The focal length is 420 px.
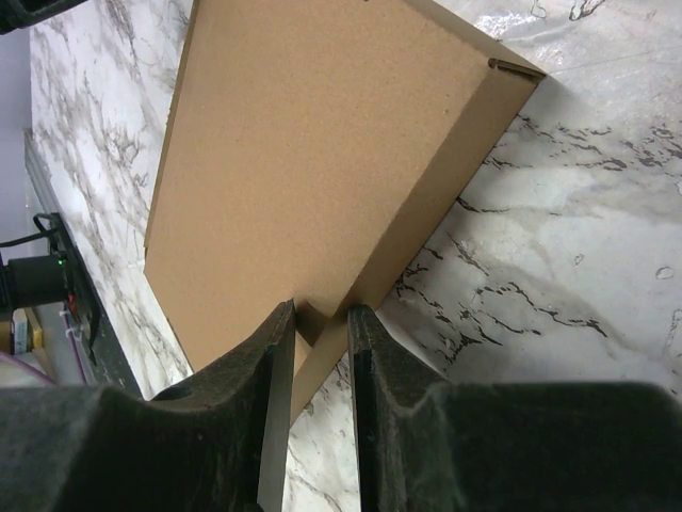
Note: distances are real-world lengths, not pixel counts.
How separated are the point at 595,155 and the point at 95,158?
0.440 metres

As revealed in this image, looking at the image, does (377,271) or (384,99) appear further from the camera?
(377,271)

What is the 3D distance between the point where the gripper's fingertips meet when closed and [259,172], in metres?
0.055

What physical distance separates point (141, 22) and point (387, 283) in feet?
0.890

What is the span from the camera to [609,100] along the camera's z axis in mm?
101

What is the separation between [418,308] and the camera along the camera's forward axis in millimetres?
151

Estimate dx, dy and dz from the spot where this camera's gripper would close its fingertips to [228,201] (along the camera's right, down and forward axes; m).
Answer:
(-0.040, -0.041, 0.021)

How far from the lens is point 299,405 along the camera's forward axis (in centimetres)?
19.3

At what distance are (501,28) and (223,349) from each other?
0.539ft

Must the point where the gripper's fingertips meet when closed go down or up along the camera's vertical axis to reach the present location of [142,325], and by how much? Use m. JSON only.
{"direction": "down", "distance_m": 0.043}

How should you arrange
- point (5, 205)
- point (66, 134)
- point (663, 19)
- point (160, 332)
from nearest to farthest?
point (663, 19), point (160, 332), point (66, 134), point (5, 205)

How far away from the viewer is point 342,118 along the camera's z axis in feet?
0.397

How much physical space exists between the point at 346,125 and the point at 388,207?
2.7 cm

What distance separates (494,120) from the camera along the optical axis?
0.109 m

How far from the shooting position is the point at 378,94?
0.365 feet

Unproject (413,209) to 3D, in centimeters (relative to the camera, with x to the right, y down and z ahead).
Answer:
(2.0, -1.4, 11.8)

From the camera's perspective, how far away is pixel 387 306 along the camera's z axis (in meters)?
0.162

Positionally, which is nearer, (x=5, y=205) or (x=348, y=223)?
(x=348, y=223)

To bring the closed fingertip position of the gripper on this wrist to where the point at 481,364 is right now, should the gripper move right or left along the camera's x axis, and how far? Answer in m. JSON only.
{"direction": "right", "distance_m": 0.052}

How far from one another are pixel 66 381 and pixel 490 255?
2.565 feet

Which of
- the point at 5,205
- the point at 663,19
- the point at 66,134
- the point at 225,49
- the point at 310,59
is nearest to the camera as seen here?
the point at 663,19

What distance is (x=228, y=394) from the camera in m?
0.070

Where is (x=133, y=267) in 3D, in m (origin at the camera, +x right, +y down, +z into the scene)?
(-0.186, 0.008, 0.371)

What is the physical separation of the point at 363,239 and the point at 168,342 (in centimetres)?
26.8

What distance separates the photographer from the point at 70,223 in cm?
53.1

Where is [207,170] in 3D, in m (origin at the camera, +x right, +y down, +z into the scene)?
(-0.058, -0.037, 0.179)

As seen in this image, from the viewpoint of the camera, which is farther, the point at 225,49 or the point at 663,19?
the point at 225,49
